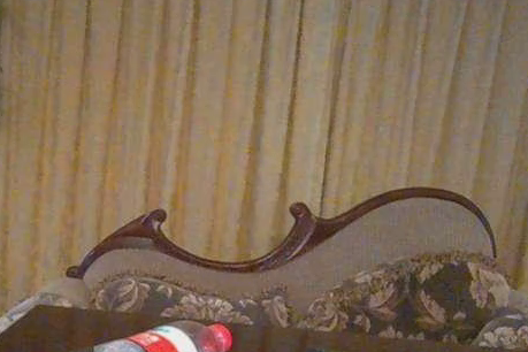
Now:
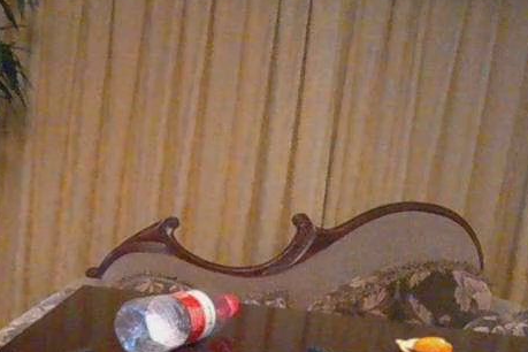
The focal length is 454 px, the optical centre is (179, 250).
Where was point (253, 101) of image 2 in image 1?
[245, 81]
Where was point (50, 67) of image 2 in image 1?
[22, 48]
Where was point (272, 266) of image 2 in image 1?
[268, 260]
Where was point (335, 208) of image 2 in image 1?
[334, 196]
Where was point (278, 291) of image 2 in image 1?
[276, 288]
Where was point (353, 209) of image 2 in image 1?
[354, 197]
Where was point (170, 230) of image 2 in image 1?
[157, 224]
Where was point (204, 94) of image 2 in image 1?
[191, 75]
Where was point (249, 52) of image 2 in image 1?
[239, 27]
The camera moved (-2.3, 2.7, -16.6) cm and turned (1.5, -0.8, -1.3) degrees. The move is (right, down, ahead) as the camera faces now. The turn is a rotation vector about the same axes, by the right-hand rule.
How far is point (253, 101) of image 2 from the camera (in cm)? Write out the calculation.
Same point in image 1: (245, 81)
Lens distortion: small
Without the rotation = (245, 81) rotated by (-1.5, 0.8, 1.3) degrees = (255, 96)
Shift in y = 96 - 101 = -5 px, too small to triangulate
Depth ≈ 237.5 cm
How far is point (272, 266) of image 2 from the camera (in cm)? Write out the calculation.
Same point in image 1: (268, 260)
Lens distortion: small
Without the rotation = (268, 260) rotated by (-1.5, 0.8, 1.3) degrees = (274, 274)
Shift in y = 274 - 266 = 8 px, too small to triangulate
Depth ≈ 195.0 cm
